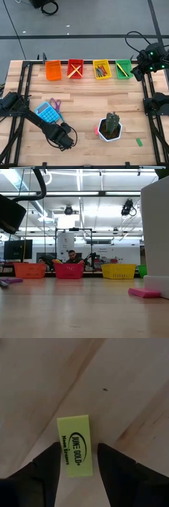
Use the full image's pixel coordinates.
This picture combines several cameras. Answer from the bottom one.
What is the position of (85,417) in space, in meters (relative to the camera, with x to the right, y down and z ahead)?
(0.000, -0.003, 0.100)

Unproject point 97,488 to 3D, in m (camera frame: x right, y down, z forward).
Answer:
(0.011, 0.056, 0.129)

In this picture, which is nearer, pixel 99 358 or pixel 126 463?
pixel 126 463

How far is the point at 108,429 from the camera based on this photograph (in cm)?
11.2

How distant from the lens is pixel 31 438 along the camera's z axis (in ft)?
0.359

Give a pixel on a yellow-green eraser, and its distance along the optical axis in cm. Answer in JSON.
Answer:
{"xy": [75, 447], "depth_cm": 10.6}

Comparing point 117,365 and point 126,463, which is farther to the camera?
point 117,365

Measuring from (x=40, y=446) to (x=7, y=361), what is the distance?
63 mm

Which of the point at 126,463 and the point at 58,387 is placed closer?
the point at 126,463

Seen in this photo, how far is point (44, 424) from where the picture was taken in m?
0.107

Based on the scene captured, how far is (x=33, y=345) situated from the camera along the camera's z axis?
0.294 ft

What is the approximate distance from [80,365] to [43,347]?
0.082ft

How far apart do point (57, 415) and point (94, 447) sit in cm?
3.6

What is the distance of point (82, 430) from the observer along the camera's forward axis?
0.336 ft

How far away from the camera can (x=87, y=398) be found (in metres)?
0.103

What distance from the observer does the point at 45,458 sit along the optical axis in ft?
0.247

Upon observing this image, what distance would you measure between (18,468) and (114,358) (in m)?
0.107

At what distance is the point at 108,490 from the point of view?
87 millimetres
